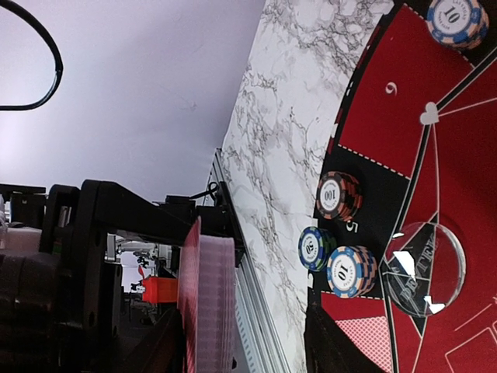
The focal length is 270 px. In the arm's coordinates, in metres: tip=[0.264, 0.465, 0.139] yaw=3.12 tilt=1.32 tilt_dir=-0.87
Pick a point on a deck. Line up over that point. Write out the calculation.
Deck: pixel (206, 303)
Spot straight below the gripper: (419, 289)
Error right in the image ≈ 0.007 m (as if seen from straight overhead; perspective puts the point's pixel left of the landing spot)
Error up in the image ≈ 0.007 m (as if seen from straight overhead; perspective puts the point's pixel below the landing spot)
Image right, in the arm's axes = (cos(yaw), sin(yaw)) = (cos(3.12), sin(3.12)) = (-1.000, 0.022)
Image up, in the arm's axes = (-sin(yaw), cos(yaw)) = (-0.022, -1.000)
Move = error right × image right + error up × image up = 0.007 × (-1.000, 0.022) + 0.007 × (-0.022, -1.000) = (-0.007, -0.007) m
Goal = tip + move = (0.264, 0.465) + (-0.007, -0.007) = (0.257, 0.458) m
Distance to move = √((-0.007)² + (-0.007)²) = 0.010 m
Lined up before the move (within 0.02 m)? 0.010 < 0.02, so yes
